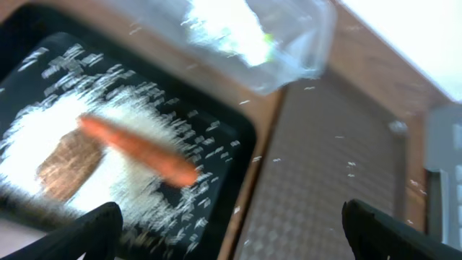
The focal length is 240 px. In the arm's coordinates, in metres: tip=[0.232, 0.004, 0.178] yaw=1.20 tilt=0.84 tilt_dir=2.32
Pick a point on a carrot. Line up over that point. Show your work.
Carrot: at (172, 166)
Where the gripper would land: (156, 202)
Gap right in the image ≈ 0.007 m
Gap up in the image ≈ 0.037 m
Image right, in the arm's axes = (cos(yaw), sin(yaw)) = (cos(1.20), sin(1.20)) = (0.362, 0.932)
Image up, in the arm's axes = (-sin(yaw), cos(yaw)) = (-0.932, 0.362)
Move = gap right × image right + gap up × image up = 0.007 × (0.362, 0.932) + 0.037 × (-0.932, 0.362) = (-0.032, 0.020) m
Goal = tip + move = (0.232, 0.004) + (-0.032, 0.020) = (0.200, 0.024) m
Length of the move = √((-0.032)² + 0.020²) = 0.038 m
Lined up to begin with (within 0.02 m)? 0.038 ≥ 0.02, so no
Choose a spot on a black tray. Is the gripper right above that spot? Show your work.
Black tray: at (36, 22)
Where the gripper would land: (156, 202)
Gap right in the image ≈ -0.136 m
Gap up in the image ≈ 0.171 m
Image right, in the arm's axes = (cos(yaw), sin(yaw)) = (cos(1.20), sin(1.20)) = (0.362, 0.932)
Image up, in the arm's axes = (-sin(yaw), cos(yaw)) = (-0.932, 0.362)
Move = gap right × image right + gap up × image up = -0.136 × (0.362, 0.932) + 0.171 × (-0.932, 0.362) = (-0.209, -0.065) m
Goal = tip + move = (0.232, 0.004) + (-0.209, -0.065) = (0.023, -0.061) m
Length of the move = √((-0.209)² + (-0.065)²) = 0.219 m
Lined up (within 0.02 m)? 0.219 ≥ 0.02, so no
